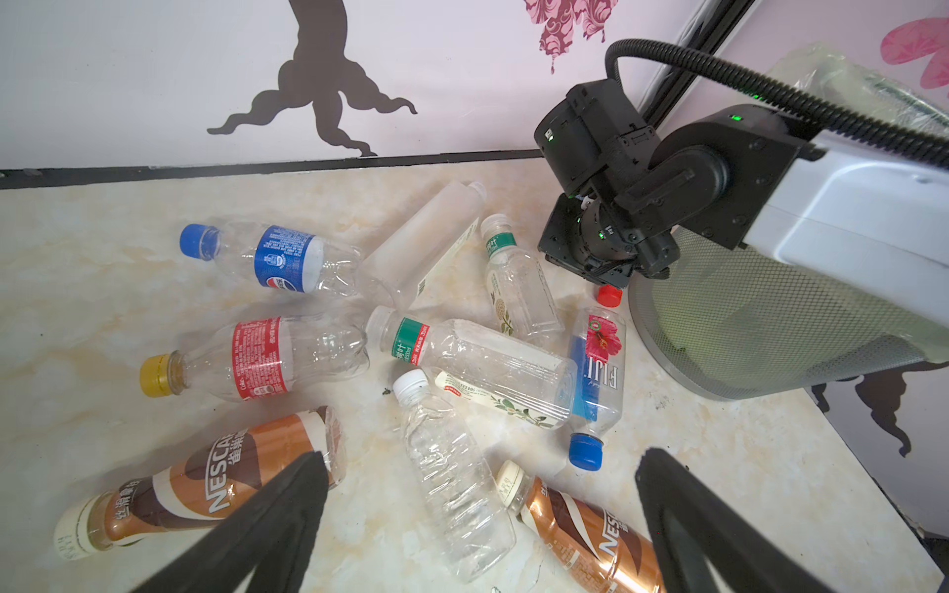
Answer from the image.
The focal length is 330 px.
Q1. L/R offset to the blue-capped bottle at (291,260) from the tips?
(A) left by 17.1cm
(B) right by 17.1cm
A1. A

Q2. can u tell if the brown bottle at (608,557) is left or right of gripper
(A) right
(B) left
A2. A

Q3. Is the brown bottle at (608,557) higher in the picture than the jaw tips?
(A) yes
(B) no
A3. B

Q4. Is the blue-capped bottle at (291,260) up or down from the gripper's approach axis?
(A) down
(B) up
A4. A

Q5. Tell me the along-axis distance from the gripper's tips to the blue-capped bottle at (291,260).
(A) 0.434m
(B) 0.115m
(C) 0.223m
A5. C

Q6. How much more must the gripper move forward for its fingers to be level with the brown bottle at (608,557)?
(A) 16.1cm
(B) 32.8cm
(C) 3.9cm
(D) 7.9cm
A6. D

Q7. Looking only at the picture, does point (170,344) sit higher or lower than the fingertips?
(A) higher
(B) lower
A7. A

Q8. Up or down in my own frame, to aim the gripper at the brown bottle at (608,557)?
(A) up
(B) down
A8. B

